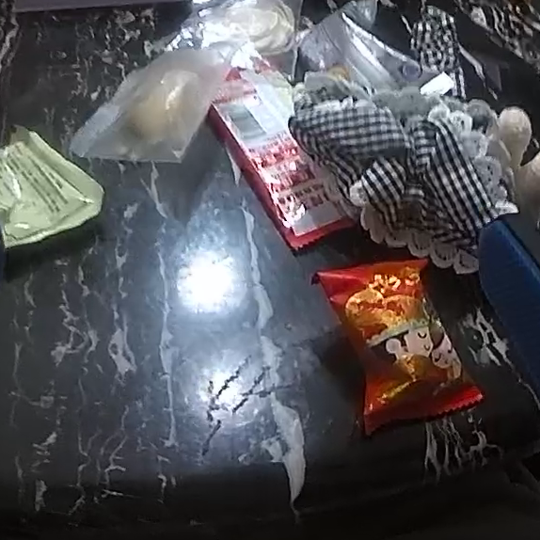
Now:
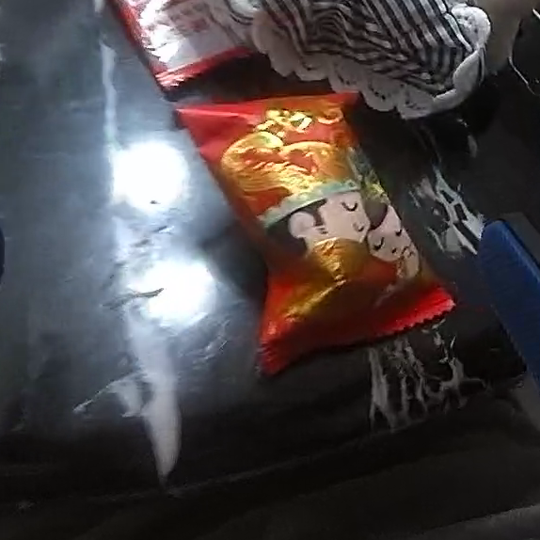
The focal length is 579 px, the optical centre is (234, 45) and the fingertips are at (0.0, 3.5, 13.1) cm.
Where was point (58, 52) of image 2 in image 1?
[209, 212]
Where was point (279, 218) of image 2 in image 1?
[379, 342]
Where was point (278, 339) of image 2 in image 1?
[373, 413]
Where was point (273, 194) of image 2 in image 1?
[376, 327]
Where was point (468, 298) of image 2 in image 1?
[491, 394]
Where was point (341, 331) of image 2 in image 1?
[411, 410]
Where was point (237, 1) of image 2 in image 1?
[352, 196]
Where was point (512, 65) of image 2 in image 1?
[539, 230]
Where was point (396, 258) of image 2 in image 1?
[447, 366]
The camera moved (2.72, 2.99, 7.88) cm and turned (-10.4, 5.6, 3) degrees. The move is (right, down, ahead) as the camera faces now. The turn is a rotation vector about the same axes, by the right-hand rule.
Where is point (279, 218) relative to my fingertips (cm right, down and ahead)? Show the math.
In image 1: (379, 342)
Lens distortion: too large to triangulate
Depth ≈ 12.0 cm
Right of the camera = (x - centre x) * depth / focal length = (279 - 234) * 12.0 / 579 = 0.9 cm
Down from the camera = (y - centre y) * depth / focal length = (218 - 45) * 12.0 / 579 = 3.6 cm
Offset = (right, down, depth) - fingertips = (0.9, 3.6, 12.0) - (0.0, 3.5, 13.1) = (0.9, 0.1, -1.1) cm
If I closed now, would that point be between the fingertips? yes
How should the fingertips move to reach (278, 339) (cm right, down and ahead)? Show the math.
In image 1: (373, 413)
Lens distortion: too large to triangulate
Depth ≈ 11.4 cm
Right of the camera ≈ 1.0 cm
Down from the camera ≈ 6.4 cm
Offset = (right, down, depth) - fingertips = (1.0, 6.4, 11.4) - (0.0, 3.5, 13.1) = (1.0, 2.9, -1.7) cm
If I closed now, would that point be between the fingertips? no
